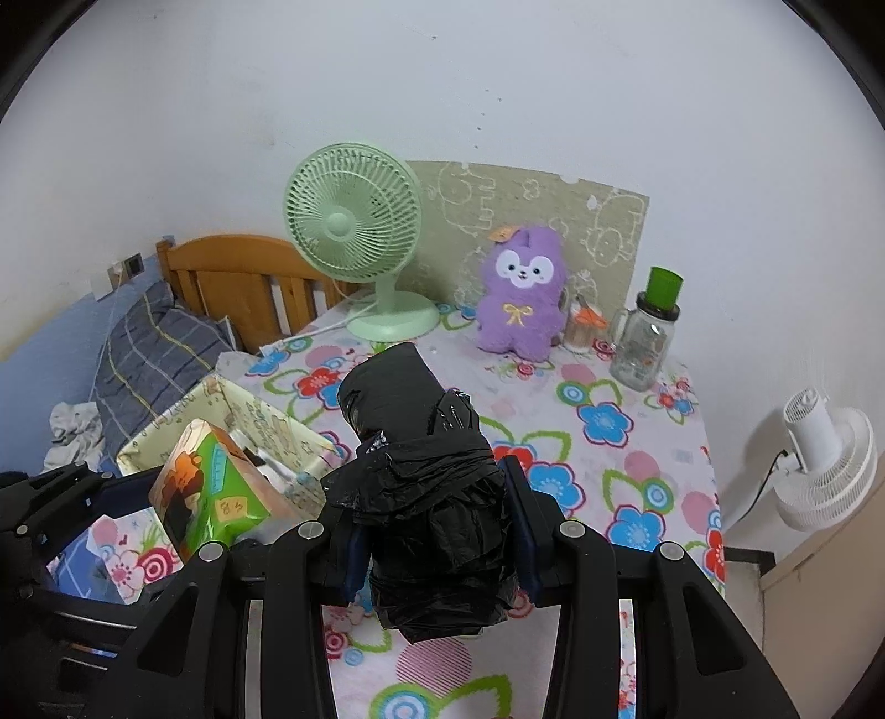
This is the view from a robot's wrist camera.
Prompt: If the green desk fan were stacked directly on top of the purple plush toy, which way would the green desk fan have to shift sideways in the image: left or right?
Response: right

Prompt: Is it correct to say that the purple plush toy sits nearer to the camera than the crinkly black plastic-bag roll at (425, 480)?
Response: no

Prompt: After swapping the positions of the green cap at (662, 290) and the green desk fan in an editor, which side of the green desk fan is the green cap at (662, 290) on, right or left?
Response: left

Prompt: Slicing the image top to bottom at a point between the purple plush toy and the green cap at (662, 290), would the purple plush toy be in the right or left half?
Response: left

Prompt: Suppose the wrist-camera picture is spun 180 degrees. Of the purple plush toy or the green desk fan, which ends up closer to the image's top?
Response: the purple plush toy

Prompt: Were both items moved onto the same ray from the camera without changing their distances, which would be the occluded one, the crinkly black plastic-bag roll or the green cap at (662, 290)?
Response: the green cap

